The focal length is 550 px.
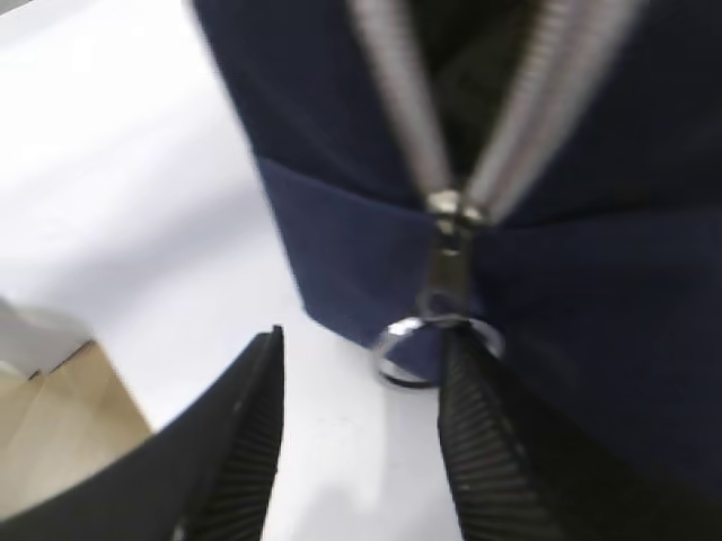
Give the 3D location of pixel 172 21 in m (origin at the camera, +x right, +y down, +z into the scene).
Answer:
(-0.151, -0.180, 0.440)

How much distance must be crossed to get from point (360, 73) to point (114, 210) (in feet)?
0.800

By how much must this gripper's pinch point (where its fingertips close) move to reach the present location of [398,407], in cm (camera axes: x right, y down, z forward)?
(1.3, 2.9, 7.1)

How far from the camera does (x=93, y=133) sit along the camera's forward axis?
1.123ft

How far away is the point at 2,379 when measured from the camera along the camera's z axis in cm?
121.2

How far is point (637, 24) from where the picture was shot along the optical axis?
61mm

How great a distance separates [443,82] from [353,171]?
0.026 metres

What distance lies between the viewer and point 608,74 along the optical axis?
0.067m

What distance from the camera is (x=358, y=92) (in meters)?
0.081

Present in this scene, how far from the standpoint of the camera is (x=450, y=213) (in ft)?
0.320

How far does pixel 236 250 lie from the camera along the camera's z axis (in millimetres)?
250

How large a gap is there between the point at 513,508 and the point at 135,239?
0.238 metres

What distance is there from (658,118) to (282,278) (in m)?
0.184

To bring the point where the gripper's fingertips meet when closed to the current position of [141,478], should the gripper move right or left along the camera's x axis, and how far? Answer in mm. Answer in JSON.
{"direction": "left", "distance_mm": 26}

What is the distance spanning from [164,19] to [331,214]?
0.407 meters

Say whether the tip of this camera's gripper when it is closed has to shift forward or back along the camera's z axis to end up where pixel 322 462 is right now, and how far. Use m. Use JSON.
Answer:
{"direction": "forward", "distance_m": 0.064}

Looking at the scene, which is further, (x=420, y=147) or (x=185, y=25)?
(x=185, y=25)

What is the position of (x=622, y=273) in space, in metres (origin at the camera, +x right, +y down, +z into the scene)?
(0.045, 0.004, 0.098)

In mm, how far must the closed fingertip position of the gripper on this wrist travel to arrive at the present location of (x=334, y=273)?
24

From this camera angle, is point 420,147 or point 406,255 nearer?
point 420,147

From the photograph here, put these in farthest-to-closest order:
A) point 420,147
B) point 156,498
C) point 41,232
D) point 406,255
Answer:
point 41,232 → point 406,255 → point 420,147 → point 156,498

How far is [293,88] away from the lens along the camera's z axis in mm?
86

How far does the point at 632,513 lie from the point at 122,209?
27.6 centimetres

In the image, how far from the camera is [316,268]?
135 millimetres

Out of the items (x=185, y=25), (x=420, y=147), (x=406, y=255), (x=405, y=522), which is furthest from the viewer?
(x=185, y=25)

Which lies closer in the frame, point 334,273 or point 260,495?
point 260,495

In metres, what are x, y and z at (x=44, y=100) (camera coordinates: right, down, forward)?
(-0.222, -0.104, 0.388)
